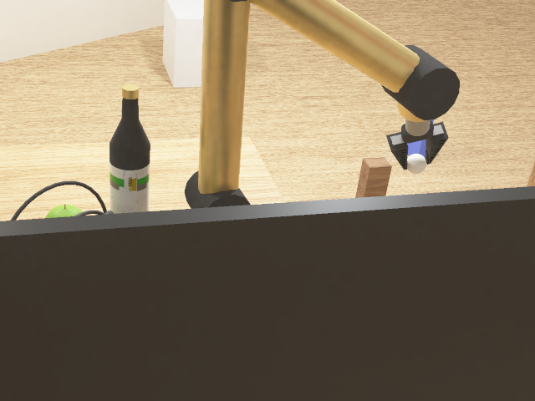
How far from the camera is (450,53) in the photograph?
190.53 inches

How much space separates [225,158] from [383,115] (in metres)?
2.69

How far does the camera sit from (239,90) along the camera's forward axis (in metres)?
1.30

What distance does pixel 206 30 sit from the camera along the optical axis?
1.24m

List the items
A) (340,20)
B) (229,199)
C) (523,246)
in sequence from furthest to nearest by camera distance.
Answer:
(229,199) > (340,20) > (523,246)

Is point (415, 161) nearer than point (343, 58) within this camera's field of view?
No

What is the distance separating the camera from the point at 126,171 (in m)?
1.43

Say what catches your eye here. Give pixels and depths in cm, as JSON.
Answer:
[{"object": "bottle", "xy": [129, 159], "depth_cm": 141.9}]

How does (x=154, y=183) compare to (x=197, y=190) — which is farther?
(x=154, y=183)

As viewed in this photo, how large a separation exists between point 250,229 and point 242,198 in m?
0.78

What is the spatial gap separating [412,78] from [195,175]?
1.443 feet

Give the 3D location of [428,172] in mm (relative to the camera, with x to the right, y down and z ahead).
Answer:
(725, -126, 3464)

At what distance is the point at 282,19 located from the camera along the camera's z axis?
123.8 cm

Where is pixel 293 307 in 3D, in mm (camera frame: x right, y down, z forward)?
(23, 94, 673)

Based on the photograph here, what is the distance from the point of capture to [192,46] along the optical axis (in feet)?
12.69

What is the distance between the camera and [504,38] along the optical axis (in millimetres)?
5189

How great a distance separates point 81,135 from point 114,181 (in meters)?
2.06

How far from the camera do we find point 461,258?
69.7 cm
